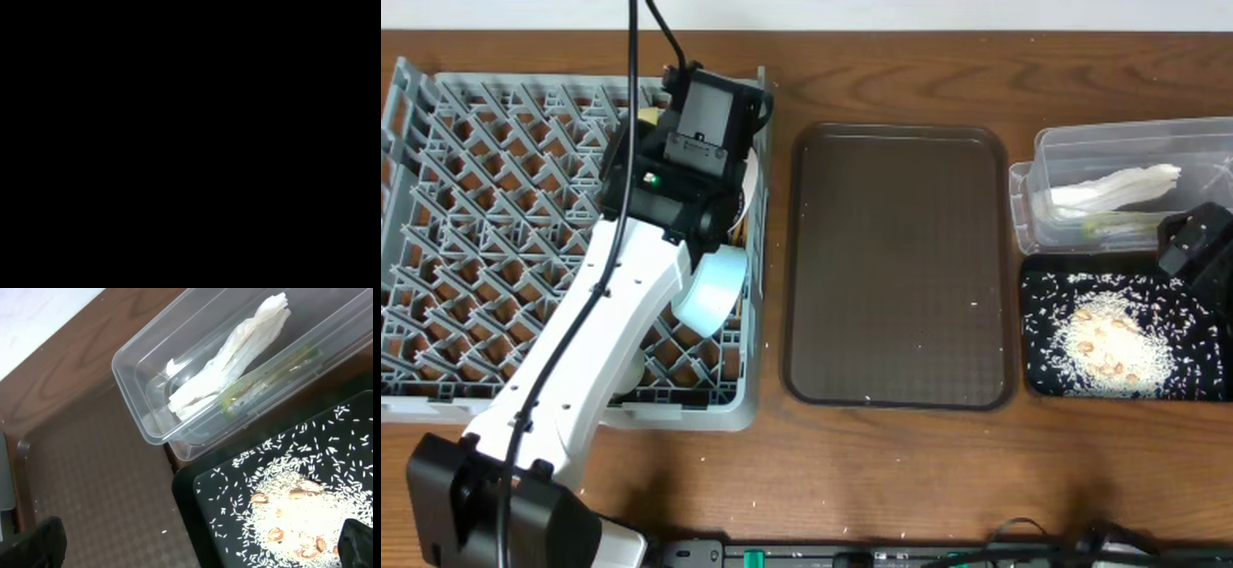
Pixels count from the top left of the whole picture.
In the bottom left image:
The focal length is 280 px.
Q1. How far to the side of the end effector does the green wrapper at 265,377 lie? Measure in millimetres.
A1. Right: 75 mm.

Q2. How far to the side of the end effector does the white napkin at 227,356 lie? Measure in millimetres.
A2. Right: 35 mm.

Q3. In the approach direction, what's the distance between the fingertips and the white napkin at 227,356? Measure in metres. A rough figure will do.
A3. About 0.30 m.

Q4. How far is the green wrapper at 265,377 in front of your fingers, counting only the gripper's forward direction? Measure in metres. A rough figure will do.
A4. About 0.25 m.

